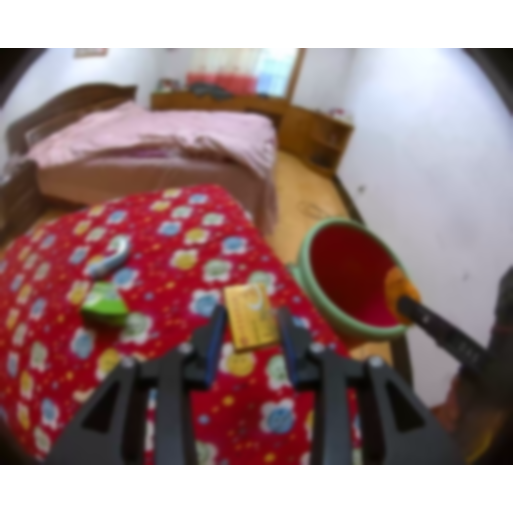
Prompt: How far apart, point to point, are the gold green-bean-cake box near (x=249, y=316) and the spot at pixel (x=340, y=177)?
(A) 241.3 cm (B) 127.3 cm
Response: (A)

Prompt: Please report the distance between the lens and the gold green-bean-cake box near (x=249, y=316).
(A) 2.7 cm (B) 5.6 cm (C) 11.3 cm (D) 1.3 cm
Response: (C)

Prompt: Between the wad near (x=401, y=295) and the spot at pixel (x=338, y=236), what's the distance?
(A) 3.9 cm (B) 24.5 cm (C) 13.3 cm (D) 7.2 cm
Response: (B)

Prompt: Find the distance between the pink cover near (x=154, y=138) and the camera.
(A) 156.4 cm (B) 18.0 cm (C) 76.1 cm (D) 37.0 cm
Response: (C)

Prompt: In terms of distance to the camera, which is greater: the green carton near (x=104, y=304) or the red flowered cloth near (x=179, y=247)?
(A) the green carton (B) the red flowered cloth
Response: (B)

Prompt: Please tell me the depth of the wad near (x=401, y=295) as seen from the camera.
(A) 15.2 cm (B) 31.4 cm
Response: (A)

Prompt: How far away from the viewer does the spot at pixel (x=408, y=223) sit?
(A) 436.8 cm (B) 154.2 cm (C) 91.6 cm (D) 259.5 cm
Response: (C)

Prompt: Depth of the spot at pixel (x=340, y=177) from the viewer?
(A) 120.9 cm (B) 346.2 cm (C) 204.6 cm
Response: (C)

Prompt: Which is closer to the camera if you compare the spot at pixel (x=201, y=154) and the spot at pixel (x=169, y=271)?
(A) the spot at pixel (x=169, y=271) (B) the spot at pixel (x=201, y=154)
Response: (A)

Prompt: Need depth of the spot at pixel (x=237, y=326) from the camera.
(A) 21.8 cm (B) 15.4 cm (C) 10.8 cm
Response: (C)

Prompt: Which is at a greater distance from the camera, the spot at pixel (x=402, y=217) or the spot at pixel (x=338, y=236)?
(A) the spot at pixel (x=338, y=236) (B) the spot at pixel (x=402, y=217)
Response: (B)

